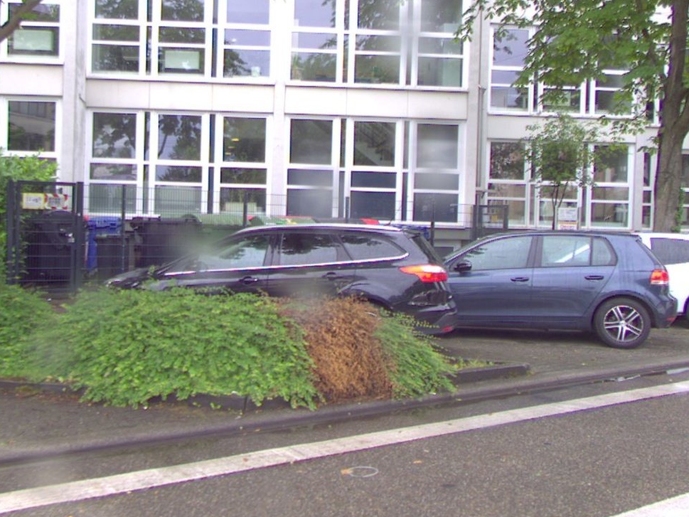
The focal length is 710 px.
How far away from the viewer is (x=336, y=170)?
1987cm

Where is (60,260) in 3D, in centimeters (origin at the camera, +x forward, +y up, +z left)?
(1296, -6, 547)

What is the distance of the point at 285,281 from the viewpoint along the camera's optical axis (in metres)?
8.04

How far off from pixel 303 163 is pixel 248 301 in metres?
13.3

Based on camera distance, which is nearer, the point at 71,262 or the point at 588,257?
the point at 588,257

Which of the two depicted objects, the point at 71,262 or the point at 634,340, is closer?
the point at 634,340

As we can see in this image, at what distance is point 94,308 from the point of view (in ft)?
20.9

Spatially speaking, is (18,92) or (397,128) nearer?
(18,92)

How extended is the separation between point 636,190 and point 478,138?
8248 mm

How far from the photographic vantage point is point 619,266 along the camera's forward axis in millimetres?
9750

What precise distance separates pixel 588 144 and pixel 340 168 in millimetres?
10100

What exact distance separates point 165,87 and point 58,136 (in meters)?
3.41

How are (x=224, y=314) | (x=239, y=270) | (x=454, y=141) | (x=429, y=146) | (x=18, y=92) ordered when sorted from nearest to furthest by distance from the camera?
(x=224, y=314)
(x=239, y=270)
(x=18, y=92)
(x=454, y=141)
(x=429, y=146)

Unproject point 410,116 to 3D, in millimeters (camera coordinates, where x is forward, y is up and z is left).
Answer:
(20219, 3814, -1788)

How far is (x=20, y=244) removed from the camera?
489 inches

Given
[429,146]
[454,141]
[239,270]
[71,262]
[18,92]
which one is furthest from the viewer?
[429,146]

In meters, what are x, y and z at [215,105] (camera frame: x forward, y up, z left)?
(18.93, 4.03, 3.52)

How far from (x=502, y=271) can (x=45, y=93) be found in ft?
39.7

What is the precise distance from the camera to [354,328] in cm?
661

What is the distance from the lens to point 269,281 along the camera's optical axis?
7.99 meters

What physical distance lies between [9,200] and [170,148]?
43.1 feet

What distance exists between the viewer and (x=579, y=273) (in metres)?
9.77

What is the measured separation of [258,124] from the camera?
2132cm
